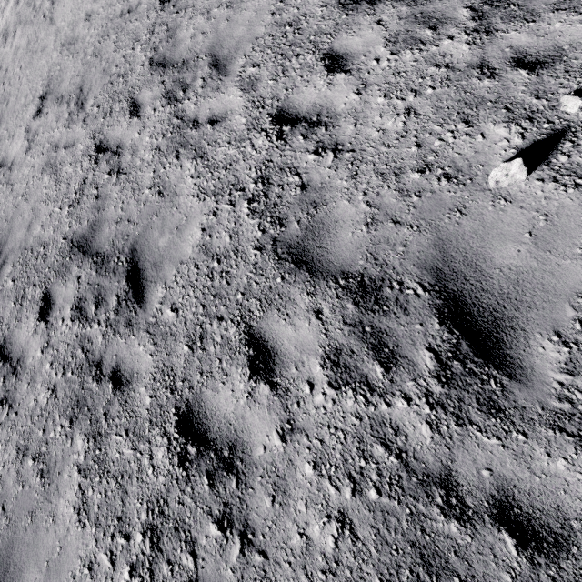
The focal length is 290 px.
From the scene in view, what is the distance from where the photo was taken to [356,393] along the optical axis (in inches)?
101

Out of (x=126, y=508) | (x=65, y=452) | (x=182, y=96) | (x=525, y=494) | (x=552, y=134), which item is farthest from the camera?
(x=182, y=96)

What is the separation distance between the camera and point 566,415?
2.01 m

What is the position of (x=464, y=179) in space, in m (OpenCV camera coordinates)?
(1.71, -1.10, 2.88)

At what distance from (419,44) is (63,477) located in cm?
680

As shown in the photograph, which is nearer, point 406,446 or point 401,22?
point 406,446

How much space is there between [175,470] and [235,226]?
111 inches

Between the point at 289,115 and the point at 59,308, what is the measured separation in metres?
4.60

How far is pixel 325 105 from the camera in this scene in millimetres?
3891

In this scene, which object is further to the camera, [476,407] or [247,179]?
[247,179]

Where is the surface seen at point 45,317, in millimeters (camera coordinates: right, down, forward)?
(-3941, 431, 4680)

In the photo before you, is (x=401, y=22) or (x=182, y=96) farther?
(x=182, y=96)

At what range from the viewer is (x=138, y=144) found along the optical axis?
17.6 ft

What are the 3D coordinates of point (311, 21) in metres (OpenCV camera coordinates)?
(0.32, -4.20, 4.53)

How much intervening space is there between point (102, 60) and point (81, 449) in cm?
866

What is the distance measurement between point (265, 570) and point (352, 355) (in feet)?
6.16

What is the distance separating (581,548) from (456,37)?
484 centimetres

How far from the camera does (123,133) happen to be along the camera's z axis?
570 cm

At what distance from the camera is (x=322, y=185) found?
11.5 feet

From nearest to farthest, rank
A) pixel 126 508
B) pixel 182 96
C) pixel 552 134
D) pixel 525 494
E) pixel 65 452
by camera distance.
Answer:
pixel 525 494 < pixel 552 134 < pixel 126 508 < pixel 65 452 < pixel 182 96

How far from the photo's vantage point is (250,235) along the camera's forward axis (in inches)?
144

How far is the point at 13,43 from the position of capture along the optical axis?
34.7ft

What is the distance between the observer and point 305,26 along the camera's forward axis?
455cm
